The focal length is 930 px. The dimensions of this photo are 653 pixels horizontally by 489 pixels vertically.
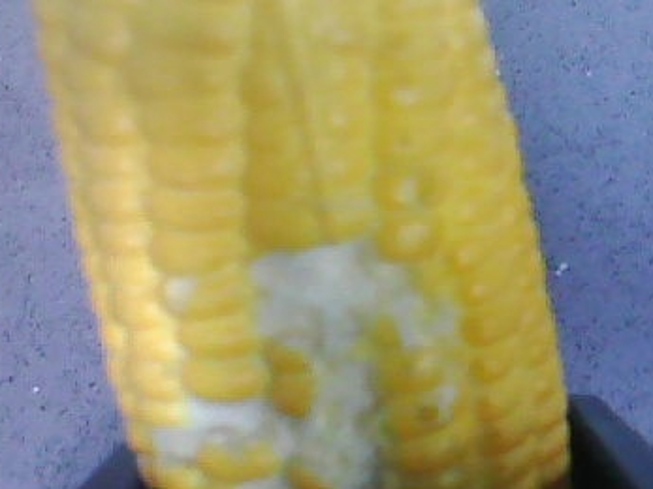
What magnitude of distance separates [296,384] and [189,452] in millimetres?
13

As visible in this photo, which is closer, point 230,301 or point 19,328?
point 230,301

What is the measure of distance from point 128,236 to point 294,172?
1.7 centimetres

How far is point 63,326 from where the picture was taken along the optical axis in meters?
0.475

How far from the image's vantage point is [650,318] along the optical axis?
414 mm

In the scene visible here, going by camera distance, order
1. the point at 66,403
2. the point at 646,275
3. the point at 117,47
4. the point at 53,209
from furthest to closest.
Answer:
the point at 53,209
the point at 66,403
the point at 646,275
the point at 117,47

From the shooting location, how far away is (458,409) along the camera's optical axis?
9.3 centimetres

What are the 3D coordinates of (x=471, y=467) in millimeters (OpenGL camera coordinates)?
(15, -23, -94)

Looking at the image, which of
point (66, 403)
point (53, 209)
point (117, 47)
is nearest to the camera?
point (117, 47)

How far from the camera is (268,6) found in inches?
3.26

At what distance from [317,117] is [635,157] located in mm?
398

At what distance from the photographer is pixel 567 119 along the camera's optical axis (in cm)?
46.8

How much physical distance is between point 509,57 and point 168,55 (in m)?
0.430

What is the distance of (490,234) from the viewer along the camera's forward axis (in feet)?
0.302

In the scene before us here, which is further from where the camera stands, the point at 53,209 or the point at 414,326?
the point at 53,209

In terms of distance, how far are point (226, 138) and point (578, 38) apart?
43.8cm

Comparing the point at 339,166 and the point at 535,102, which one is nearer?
the point at 339,166

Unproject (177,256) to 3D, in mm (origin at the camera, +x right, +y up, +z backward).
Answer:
(-14, -1, -89)

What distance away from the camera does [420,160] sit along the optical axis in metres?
0.089

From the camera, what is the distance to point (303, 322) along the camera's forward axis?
0.089 metres

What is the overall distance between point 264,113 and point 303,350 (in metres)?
0.023

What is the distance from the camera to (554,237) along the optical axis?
1.443 feet

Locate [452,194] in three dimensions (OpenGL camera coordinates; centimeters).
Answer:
(1.2, 0.5, -9.0)
